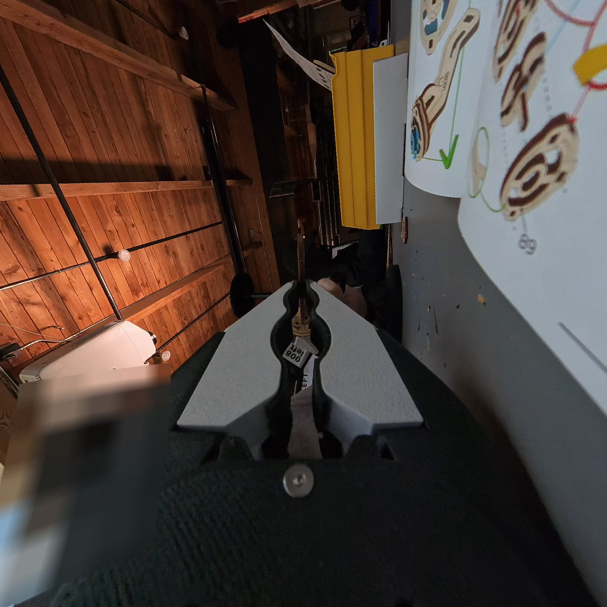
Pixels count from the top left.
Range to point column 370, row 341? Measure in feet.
0.3
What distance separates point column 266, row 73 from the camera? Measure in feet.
14.3
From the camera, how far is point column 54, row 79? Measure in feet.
7.3
